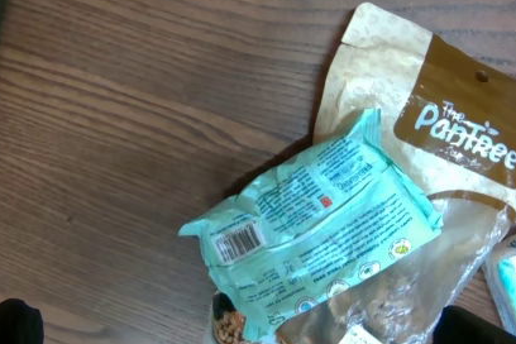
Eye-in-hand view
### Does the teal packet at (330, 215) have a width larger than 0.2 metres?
no

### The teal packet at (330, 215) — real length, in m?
0.116 metres

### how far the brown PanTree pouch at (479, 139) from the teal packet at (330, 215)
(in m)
0.084 metres

